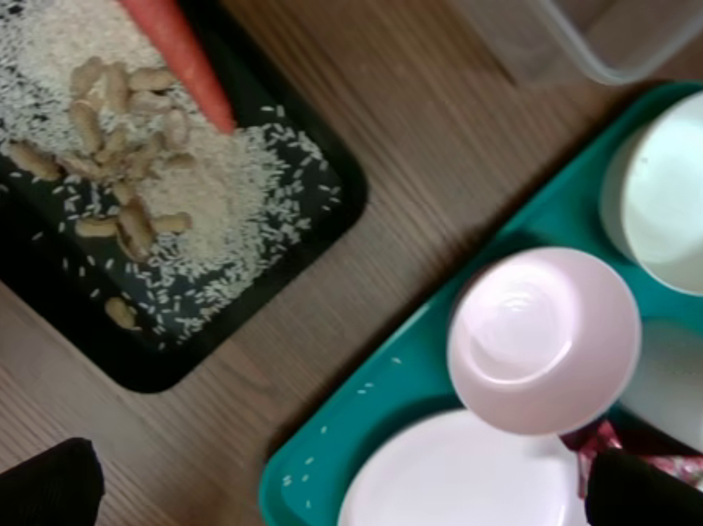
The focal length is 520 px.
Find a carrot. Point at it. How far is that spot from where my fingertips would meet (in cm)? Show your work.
Where the fingertips would meet: pixel (341, 467), depth ≈ 9.5 cm
Carrot: pixel (188, 70), depth ≈ 27.9 cm
Ahead = object depth − fingertip depth = 27.9 − 9.5 = 18.4 cm
Right of the fingertips ≈ -8.5 cm
Down from the fingertips ≈ -15.1 cm
Total distance = √(ahead² + right² + down²) = √(18.4² + (-8.5)² + (-15.1)²) = 25.3 cm
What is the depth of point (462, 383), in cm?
32.3
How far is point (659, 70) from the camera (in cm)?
32.7
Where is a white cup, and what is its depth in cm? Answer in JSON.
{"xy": [700, 394], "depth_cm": 29.4}
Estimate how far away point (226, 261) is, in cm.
32.2
